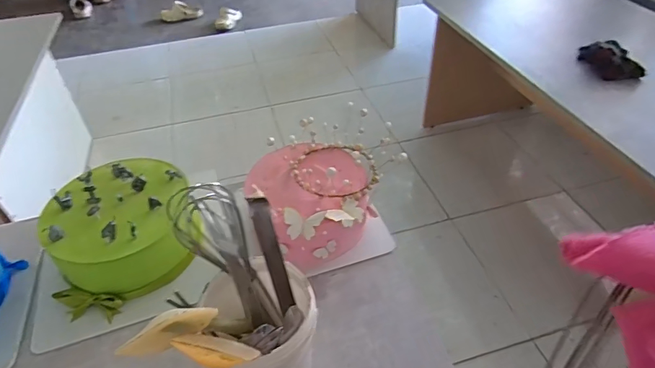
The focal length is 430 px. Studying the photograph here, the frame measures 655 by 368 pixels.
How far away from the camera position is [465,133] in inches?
71.19

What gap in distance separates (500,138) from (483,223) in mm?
584

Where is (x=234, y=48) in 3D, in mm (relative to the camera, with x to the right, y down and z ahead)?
(-474, -687, 2186)

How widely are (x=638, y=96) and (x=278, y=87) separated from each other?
1440mm

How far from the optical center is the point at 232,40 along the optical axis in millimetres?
2221

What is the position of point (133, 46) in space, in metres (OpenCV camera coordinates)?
(-1.021, -0.724, 2.270)

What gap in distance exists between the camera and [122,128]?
6.030 ft

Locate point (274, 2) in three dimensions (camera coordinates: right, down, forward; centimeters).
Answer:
(-31.2, -106.7, 253.4)

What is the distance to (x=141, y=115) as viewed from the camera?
6.232ft

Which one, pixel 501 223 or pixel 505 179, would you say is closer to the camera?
pixel 501 223

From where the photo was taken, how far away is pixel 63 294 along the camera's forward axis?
1.863 ft

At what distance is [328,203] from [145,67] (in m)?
1.886

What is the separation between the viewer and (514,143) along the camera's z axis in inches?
63.89

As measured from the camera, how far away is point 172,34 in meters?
2.328

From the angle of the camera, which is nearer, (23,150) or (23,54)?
(23,150)

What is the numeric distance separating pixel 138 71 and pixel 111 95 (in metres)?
0.208

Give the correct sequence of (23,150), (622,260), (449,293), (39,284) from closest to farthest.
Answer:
(622,260) < (39,284) < (23,150) < (449,293)

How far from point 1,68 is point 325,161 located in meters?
1.290

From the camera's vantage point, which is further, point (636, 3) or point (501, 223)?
point (636, 3)

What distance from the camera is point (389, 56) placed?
2150 millimetres

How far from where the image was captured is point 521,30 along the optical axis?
1.104 metres

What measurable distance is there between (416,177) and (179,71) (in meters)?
1.319

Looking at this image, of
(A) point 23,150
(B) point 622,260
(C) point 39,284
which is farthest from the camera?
(A) point 23,150
